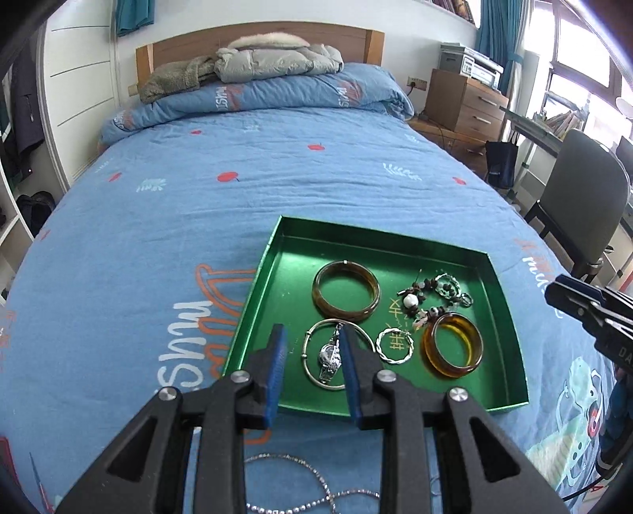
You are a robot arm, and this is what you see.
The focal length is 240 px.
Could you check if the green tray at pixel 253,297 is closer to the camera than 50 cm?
yes
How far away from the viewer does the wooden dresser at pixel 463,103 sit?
Approximately 107.4 cm.
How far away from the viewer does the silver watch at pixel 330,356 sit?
20.3 cm.
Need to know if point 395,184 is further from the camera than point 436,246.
yes
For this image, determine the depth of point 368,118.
Its depth is about 88.3 cm.
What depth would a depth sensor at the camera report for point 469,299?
Somewhere near 26.8 cm.
